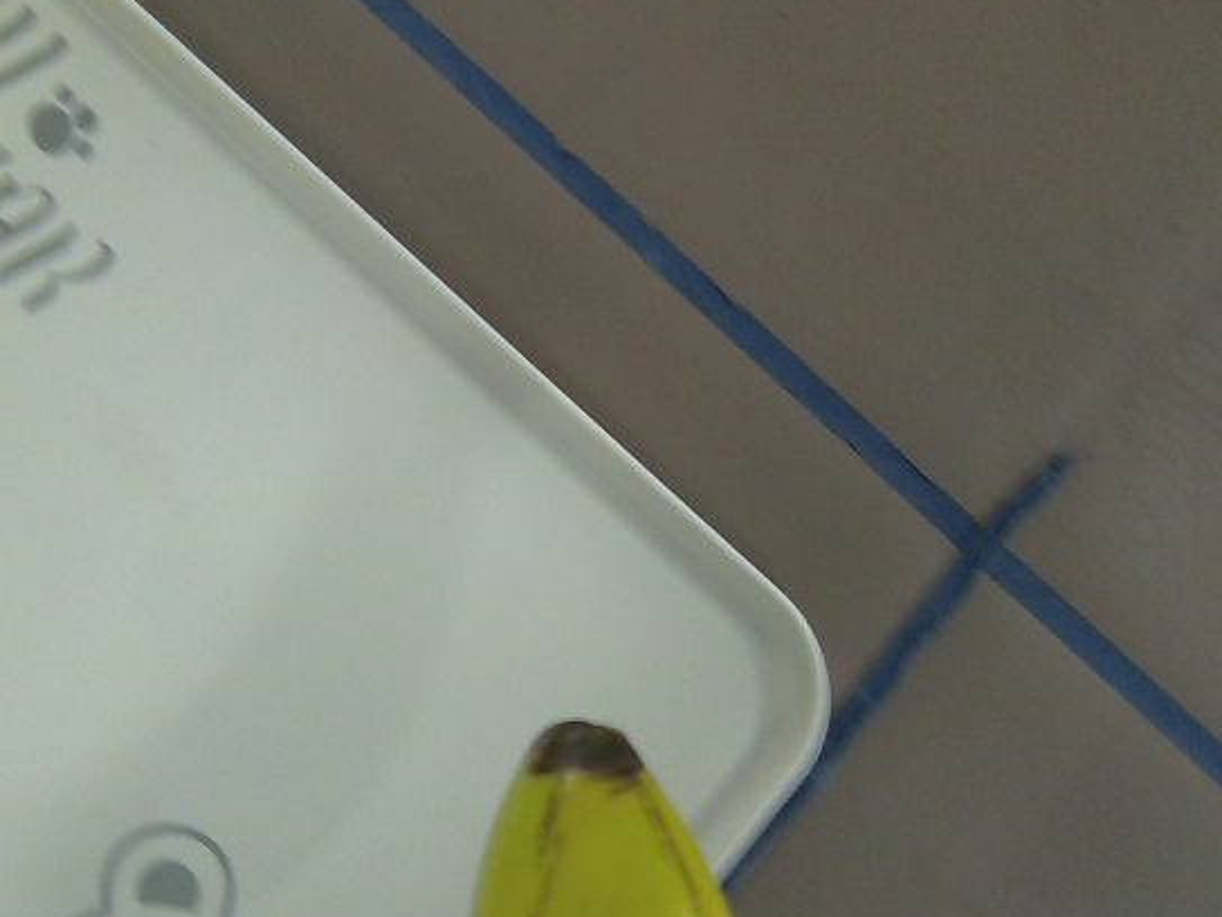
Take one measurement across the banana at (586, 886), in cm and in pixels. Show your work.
Physical span ~ 3.4 cm
Opposite edges: (477, 886), (717, 886)
Span in pixels = 717 - 477 = 240 px
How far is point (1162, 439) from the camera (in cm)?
31.4
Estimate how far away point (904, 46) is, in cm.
32.0
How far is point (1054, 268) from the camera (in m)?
0.317
